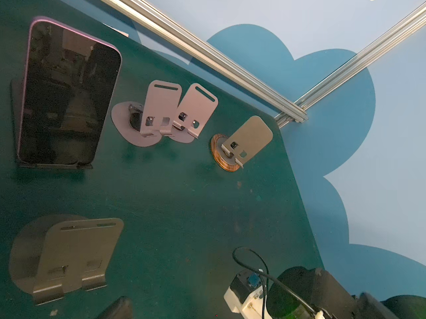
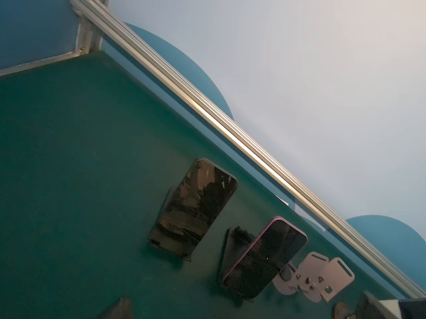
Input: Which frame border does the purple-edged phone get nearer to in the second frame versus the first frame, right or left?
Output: Right
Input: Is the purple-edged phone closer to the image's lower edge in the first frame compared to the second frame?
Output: No
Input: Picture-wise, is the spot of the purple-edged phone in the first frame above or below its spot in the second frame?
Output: Above
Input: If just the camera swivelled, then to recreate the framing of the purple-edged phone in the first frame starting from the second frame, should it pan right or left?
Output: Right
